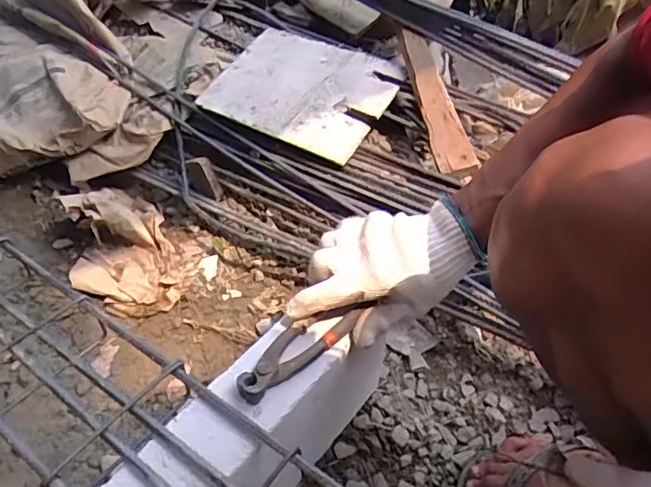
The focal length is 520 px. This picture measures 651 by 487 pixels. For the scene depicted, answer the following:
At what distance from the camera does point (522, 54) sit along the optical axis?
0.942 meters

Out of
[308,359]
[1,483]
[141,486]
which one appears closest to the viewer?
[141,486]

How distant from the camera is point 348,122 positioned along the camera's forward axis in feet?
2.745

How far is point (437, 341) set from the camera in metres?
0.733

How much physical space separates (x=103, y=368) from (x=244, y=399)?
1.098 feet

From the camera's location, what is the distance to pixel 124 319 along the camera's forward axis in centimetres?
77.4

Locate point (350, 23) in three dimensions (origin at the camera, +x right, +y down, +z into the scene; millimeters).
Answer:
(47, -416, 990)

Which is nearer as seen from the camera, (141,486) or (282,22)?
(141,486)

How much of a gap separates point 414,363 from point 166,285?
0.384 m

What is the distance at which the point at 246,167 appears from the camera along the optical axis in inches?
34.32

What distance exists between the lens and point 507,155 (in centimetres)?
49.6

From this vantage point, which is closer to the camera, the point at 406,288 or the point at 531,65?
the point at 406,288

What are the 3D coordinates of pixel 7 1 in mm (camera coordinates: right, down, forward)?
(-688, -524, 1132)

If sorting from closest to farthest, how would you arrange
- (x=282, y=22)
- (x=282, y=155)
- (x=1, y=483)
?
1. (x=1, y=483)
2. (x=282, y=155)
3. (x=282, y=22)

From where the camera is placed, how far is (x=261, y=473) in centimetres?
46.5

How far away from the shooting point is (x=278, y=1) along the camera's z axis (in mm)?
1051

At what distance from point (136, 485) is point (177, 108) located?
679 mm

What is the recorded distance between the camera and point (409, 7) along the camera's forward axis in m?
0.980

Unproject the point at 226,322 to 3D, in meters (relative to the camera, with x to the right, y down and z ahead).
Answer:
(-0.145, 0.116, 0.767)

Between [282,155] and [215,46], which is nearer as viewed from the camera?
[282,155]

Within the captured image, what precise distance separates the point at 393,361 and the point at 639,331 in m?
0.457

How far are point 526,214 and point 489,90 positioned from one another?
0.758 meters

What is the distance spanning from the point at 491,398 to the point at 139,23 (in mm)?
944
